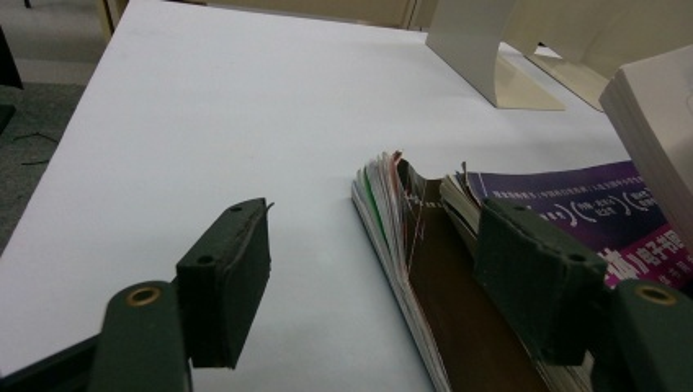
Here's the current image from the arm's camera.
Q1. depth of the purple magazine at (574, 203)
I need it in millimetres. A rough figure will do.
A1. about 177 millimetres

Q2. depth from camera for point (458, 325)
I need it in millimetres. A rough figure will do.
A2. about 128 millimetres

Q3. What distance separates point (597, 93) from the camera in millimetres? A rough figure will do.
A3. about 371 millimetres

